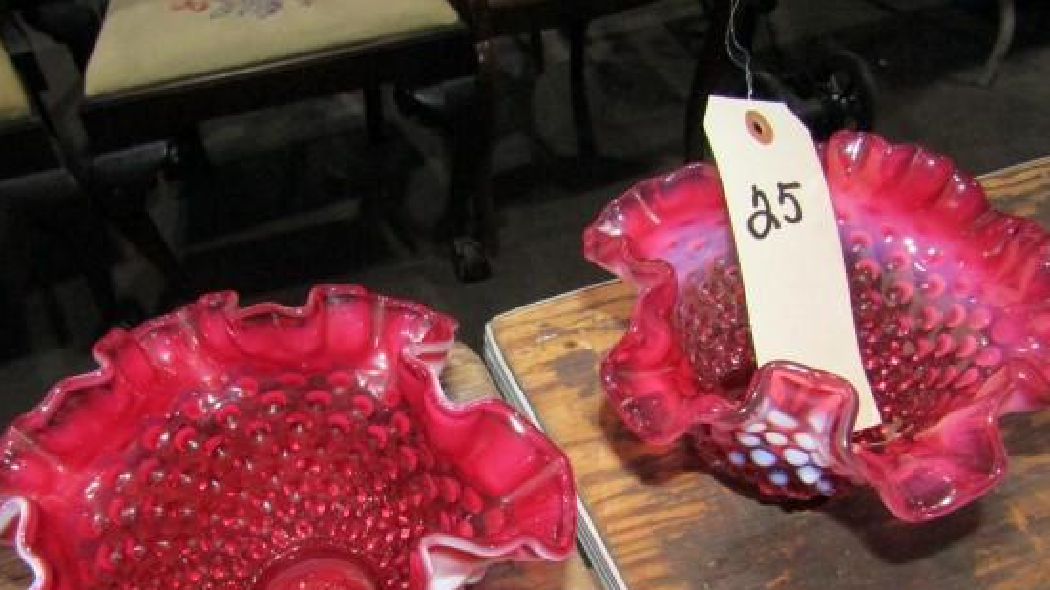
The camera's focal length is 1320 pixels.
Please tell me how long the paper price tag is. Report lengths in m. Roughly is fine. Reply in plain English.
0.13 m.
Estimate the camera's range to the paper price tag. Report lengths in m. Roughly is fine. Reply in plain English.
I'd say 0.48 m.
